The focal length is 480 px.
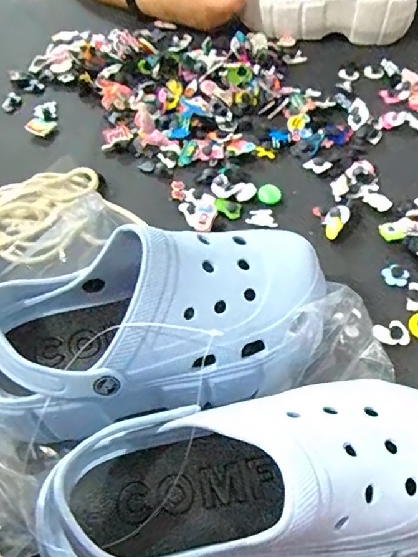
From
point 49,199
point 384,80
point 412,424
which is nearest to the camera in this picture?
point 412,424

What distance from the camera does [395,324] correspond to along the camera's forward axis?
0.394 m

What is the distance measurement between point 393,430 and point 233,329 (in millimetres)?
123

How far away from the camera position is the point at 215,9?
0.739 m

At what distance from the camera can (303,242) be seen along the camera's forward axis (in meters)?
0.367

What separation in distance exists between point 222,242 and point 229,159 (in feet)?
0.716

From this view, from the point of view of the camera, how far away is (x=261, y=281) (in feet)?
1.139

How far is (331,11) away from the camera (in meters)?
0.696

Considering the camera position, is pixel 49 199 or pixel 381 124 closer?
pixel 49 199

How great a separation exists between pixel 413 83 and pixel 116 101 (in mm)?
373

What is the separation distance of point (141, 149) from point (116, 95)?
115 millimetres

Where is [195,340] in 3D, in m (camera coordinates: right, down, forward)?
(-0.008, 0.043, 0.322)

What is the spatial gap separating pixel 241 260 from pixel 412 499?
0.638ft

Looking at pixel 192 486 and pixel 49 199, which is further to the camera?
pixel 49 199

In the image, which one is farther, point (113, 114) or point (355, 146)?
point (113, 114)

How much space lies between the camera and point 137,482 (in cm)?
27.8

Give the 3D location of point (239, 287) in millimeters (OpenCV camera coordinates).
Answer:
(23, 8, 343)

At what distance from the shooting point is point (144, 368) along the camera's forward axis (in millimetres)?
315

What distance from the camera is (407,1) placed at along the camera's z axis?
68.3 centimetres

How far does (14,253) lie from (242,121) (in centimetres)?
30.4

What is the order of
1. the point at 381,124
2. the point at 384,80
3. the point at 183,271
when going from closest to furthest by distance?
the point at 183,271
the point at 381,124
the point at 384,80

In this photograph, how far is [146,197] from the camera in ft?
1.759

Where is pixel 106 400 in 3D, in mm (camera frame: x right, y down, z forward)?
(-66, 81, 314)
